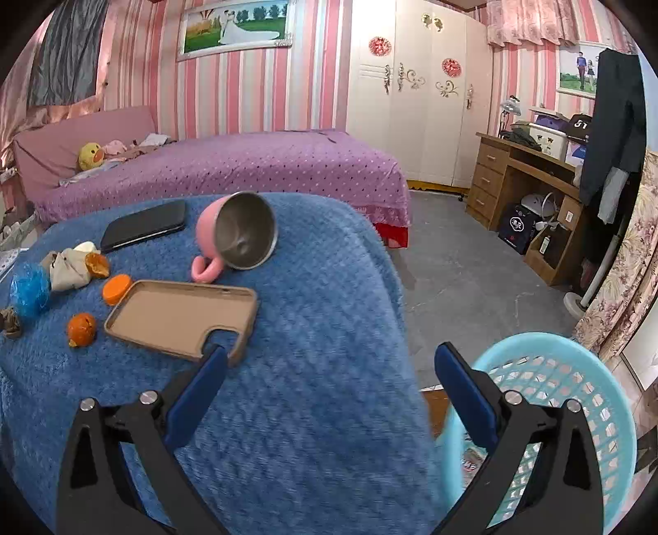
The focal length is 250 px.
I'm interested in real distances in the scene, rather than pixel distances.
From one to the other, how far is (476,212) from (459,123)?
1.018 metres

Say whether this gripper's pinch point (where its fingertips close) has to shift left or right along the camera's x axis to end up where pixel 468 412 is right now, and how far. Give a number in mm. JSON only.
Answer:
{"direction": "right", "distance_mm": 49}

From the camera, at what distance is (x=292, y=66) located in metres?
2.064

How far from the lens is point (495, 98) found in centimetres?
182.8

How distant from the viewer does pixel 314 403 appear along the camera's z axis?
142 millimetres

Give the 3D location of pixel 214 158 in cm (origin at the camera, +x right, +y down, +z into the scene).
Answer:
(-49.9, -48.4, 93.7)

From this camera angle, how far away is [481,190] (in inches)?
69.46

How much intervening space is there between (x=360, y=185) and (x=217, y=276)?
81.5 centimetres

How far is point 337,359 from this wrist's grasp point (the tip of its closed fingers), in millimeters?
51

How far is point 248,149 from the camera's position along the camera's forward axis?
3.445ft

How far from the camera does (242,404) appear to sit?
0.444 ft

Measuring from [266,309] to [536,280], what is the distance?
5.354ft

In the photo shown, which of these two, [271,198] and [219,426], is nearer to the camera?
[219,426]

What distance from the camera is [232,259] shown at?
0.252 metres

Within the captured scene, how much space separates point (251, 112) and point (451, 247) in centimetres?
244.0

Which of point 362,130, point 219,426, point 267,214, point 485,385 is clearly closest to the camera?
point 485,385

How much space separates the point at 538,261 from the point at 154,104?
157.47 inches

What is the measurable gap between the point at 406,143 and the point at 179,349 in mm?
2508

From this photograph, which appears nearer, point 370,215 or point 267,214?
point 267,214

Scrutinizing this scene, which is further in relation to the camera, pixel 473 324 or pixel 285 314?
pixel 473 324

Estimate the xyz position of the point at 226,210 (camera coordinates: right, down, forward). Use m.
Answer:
(-0.103, -0.060, 0.233)

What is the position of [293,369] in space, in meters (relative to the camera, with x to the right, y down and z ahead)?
(-0.025, 0.067, 0.163)

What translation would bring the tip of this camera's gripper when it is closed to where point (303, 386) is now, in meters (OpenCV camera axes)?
(-0.018, 0.039, 0.023)

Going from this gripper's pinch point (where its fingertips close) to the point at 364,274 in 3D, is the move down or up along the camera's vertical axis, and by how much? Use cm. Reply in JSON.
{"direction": "up", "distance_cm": 3.2}

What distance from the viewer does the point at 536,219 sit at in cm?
130.9

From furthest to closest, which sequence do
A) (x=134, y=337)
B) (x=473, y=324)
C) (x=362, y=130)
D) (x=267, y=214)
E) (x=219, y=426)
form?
1. (x=362, y=130)
2. (x=473, y=324)
3. (x=267, y=214)
4. (x=134, y=337)
5. (x=219, y=426)

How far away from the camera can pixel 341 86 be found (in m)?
2.266
